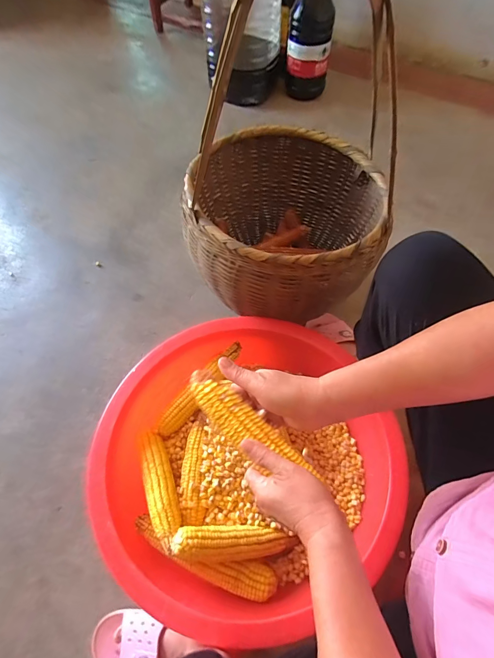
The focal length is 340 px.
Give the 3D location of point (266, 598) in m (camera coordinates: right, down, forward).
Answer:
(0.030, 0.414, 0.481)

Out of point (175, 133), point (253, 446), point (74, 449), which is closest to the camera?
point (253, 446)

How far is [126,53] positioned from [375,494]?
6.390ft

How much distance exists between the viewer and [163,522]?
0.508m

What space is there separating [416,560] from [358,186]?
2.443 ft

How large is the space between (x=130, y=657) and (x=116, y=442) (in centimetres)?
32.8

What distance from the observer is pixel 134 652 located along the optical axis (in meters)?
0.489

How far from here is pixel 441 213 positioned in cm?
107.4

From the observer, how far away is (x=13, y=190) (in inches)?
43.99

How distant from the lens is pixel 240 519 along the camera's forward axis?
543 mm

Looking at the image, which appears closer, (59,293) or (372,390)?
(372,390)

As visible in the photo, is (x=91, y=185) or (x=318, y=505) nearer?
(x=318, y=505)

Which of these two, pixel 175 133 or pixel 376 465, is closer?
pixel 376 465

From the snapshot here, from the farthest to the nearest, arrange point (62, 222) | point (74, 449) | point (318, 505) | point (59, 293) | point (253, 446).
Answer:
point (62, 222)
point (59, 293)
point (74, 449)
point (253, 446)
point (318, 505)

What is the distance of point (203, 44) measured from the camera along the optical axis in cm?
151.1

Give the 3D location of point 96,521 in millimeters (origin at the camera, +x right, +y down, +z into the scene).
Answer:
(-227, 298, 498)

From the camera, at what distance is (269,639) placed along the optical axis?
42.0cm

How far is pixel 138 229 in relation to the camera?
1.025 m

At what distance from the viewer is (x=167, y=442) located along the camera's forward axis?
647 millimetres

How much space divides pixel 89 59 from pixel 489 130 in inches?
64.63

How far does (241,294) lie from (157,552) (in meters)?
0.464

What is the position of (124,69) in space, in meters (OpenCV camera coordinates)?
(-0.509, -1.062, 1.545)

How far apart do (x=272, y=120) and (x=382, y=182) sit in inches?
33.58
